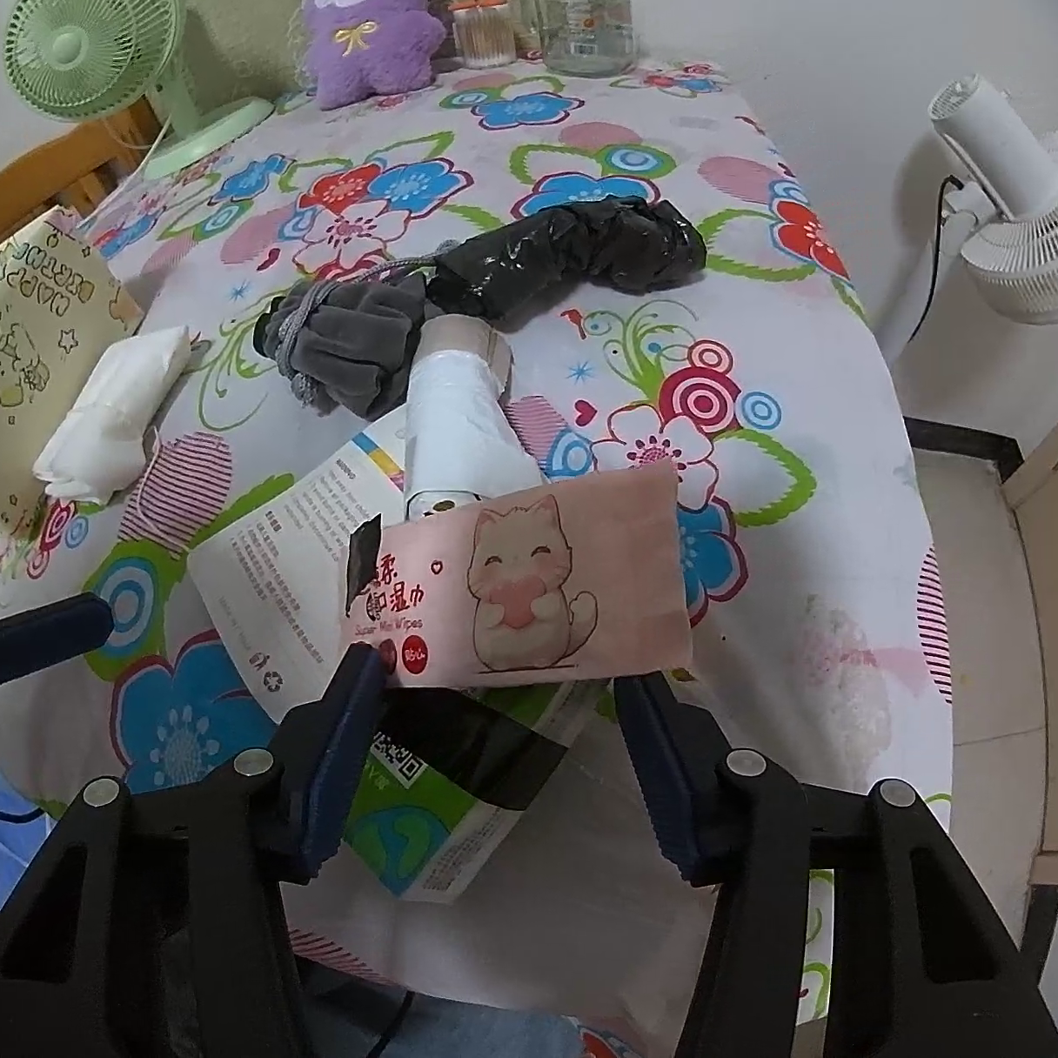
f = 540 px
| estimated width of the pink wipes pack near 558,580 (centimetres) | 3.9 |
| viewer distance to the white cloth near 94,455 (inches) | 6.8 |
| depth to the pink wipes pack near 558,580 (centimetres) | 10.0 |
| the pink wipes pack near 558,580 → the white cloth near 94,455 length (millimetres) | 195 |
